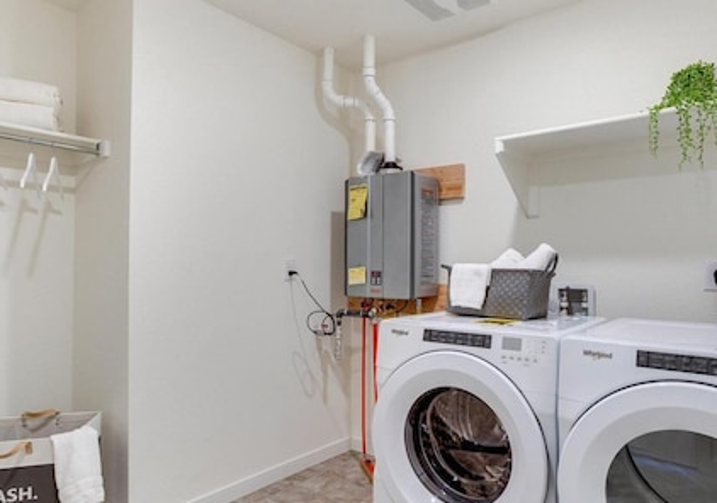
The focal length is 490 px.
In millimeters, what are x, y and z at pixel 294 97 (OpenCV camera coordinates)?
(-346, -830, 2743)

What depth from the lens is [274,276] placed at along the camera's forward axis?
256 cm

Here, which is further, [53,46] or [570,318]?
[53,46]

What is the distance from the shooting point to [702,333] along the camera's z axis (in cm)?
143

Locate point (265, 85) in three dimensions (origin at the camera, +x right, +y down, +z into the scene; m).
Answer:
(-0.47, -0.84, 2.59)

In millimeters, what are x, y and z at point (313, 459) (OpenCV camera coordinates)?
(-255, 1196, 2709)

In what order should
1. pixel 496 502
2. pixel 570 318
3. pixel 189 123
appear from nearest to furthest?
pixel 496 502, pixel 570 318, pixel 189 123

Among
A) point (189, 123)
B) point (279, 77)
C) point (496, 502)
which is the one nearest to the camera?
point (496, 502)

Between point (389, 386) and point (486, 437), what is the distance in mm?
365

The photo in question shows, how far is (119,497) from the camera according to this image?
6.41 ft

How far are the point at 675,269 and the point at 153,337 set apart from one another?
7.02 ft

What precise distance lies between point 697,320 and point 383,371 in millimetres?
1243

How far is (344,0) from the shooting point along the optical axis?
231 centimetres

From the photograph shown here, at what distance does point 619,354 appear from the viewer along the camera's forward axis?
1.23 meters

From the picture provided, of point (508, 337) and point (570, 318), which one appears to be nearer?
point (508, 337)

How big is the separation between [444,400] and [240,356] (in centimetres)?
113

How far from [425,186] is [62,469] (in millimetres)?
1937

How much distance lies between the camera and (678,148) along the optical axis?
1952 mm

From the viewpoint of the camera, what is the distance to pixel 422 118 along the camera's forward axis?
2759mm

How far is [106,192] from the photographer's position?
6.97 ft

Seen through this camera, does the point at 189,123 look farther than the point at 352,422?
No

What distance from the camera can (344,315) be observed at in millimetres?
2785

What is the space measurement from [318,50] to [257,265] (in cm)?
128
